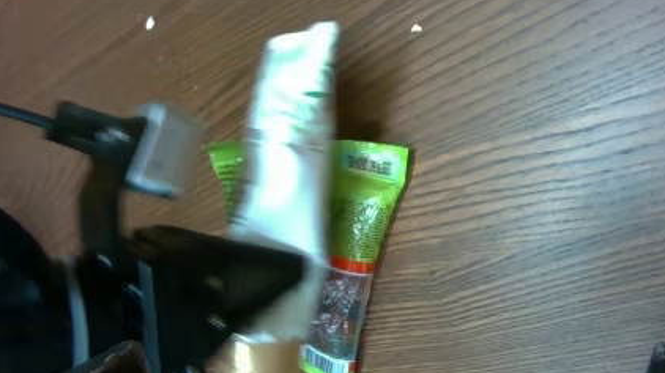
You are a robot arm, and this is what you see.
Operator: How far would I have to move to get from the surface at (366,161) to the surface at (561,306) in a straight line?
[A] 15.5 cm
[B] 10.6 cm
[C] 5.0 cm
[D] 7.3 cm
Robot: A
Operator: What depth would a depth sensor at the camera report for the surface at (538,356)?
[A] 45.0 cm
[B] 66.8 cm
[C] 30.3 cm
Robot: C
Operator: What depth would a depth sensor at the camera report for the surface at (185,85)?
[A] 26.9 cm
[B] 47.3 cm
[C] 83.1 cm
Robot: B
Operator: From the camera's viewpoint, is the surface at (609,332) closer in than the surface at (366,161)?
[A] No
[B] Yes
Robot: B
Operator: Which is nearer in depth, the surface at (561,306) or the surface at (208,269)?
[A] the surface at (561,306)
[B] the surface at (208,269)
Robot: B
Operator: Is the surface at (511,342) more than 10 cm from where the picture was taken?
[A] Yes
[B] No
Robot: A
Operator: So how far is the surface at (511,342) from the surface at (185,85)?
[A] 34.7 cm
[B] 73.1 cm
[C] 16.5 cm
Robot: A
